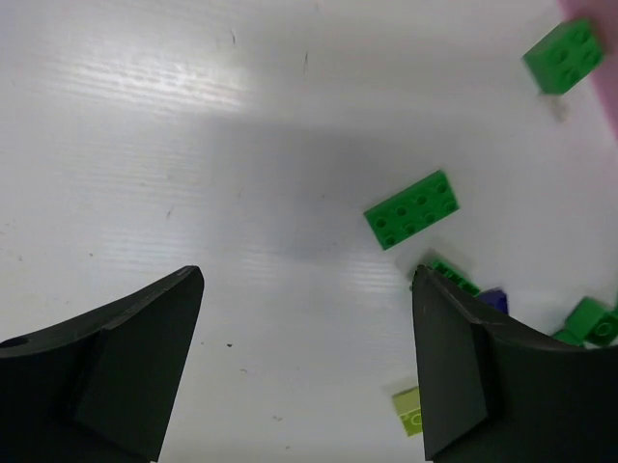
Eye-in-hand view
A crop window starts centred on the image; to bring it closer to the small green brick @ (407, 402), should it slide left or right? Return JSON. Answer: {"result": "right"}
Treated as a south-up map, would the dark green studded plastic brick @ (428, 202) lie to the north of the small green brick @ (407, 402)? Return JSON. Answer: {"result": "no"}
